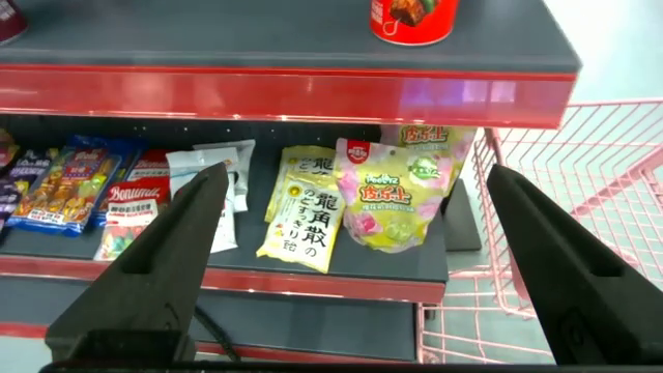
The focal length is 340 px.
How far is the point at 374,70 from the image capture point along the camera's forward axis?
0.25m

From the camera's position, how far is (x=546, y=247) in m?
0.09

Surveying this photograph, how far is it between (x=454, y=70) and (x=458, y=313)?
36.43 inches

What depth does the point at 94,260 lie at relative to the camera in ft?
2.07

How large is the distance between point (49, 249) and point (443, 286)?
2.403 ft

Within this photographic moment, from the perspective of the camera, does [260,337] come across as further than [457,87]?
Yes

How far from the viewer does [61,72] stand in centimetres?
26.8

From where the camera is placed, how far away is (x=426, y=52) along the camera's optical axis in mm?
250

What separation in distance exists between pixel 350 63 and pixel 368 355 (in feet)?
2.66

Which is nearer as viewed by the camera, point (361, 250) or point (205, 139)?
point (361, 250)

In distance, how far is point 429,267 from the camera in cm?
59.4

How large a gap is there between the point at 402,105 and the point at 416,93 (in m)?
0.01

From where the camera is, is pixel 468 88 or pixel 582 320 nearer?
pixel 582 320

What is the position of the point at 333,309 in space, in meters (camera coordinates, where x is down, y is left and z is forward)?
(0.336, -0.009, 0.945)

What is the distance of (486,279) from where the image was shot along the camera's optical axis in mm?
1043

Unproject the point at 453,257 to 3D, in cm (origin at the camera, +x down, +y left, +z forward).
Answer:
(23.1, -41.2, 113.8)

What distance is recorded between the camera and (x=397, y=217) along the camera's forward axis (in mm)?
546

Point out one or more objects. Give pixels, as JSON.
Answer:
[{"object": "pink wire cart", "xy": [580, 207]}]
